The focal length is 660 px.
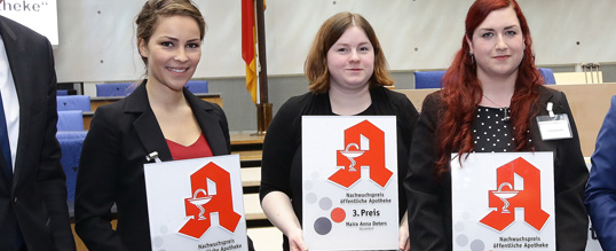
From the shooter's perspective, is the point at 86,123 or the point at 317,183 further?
the point at 86,123

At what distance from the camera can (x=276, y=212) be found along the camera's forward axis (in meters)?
1.84

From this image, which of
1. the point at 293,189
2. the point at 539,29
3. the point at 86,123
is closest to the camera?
the point at 293,189

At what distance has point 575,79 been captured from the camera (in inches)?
169

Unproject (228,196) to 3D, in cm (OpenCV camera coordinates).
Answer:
(-19, 18, 170)

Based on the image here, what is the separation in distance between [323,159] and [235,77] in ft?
18.4

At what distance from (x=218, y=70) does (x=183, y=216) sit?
18.6 ft

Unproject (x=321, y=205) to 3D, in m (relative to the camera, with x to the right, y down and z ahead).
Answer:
(0.04, 0.21, 1.73)

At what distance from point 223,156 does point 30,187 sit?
0.43 m

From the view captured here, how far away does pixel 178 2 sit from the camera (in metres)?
1.77

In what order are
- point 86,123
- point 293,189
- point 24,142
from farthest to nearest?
point 86,123 > point 293,189 > point 24,142

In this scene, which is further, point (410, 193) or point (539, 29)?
point (539, 29)

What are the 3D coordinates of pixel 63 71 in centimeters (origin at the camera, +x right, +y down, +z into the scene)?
(-253, -57, 737)

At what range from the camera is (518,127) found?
156 cm

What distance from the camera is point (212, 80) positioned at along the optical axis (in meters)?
7.28

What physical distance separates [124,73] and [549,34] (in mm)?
4507

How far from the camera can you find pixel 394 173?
172cm

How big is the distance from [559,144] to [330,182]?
1.91 feet

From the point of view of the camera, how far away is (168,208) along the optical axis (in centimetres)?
164

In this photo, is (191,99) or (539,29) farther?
(539,29)

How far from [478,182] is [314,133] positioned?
1.47ft

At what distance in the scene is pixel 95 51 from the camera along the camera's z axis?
7328 millimetres

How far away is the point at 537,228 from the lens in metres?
1.48
